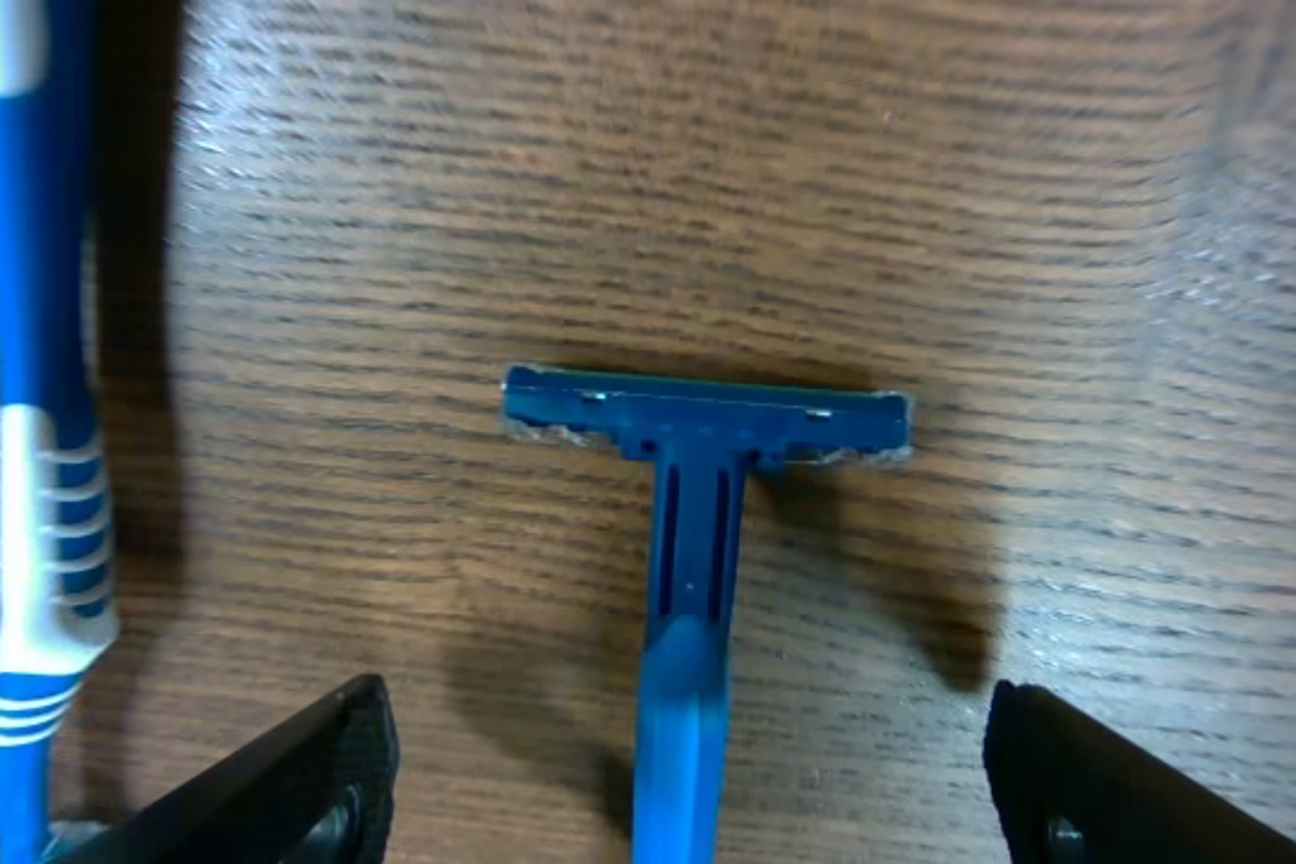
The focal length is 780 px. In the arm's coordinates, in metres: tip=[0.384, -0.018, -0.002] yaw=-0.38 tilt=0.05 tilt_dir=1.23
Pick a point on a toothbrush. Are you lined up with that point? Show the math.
Toothbrush: at (42, 656)
Spot straight below the gripper: (708, 715)
Error right in the image ≈ -0.080 m
Error up in the image ≈ 0.008 m
Image right, in the arm's axes = (cos(yaw), sin(yaw)) = (cos(-0.38), sin(-0.38)) = (0.929, -0.371)
Image up, in the arm's axes = (-sin(yaw), cos(yaw)) = (0.371, 0.929)
Move = error right × image right + error up × image up = -0.080 × (0.929, -0.371) + 0.008 × (0.371, 0.929) = (-0.071, 0.037) m
Goal = tip + move = (0.384, -0.018) + (-0.071, 0.037) = (0.313, 0.019) m
Length of the move = √((-0.071)² + 0.037²) = 0.080 m
Lined up (within 0.02 m)? 0.080 ≥ 0.02, so no
